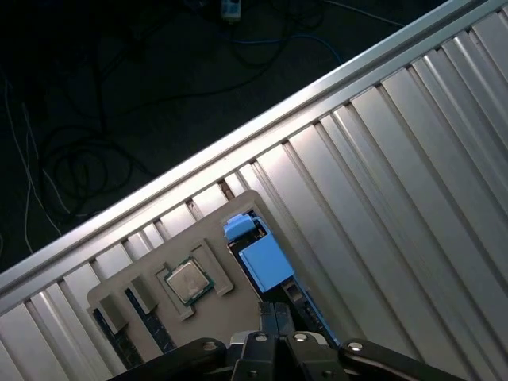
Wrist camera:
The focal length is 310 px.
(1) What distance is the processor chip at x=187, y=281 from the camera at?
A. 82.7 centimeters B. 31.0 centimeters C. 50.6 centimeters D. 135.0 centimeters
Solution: B.
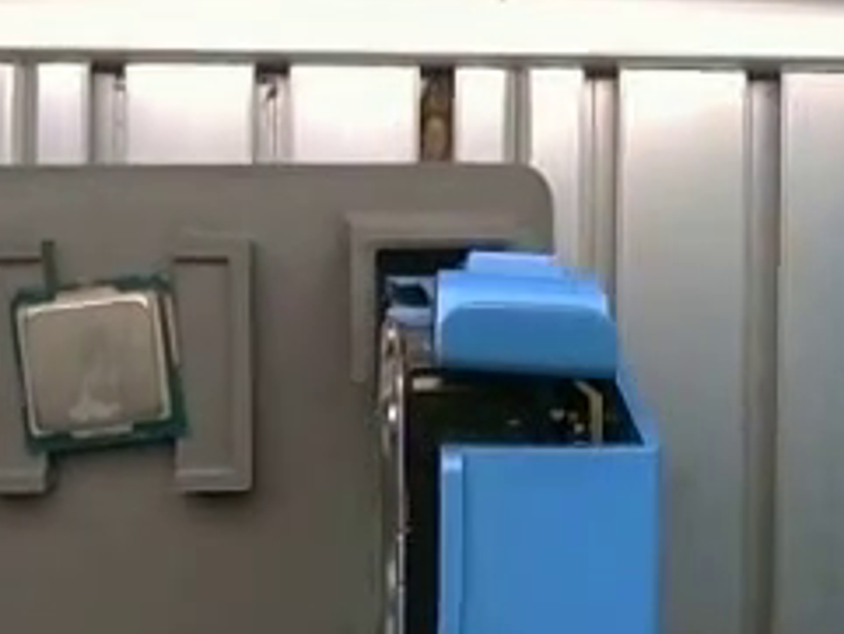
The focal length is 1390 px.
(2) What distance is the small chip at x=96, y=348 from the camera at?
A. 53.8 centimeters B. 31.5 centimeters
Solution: B.
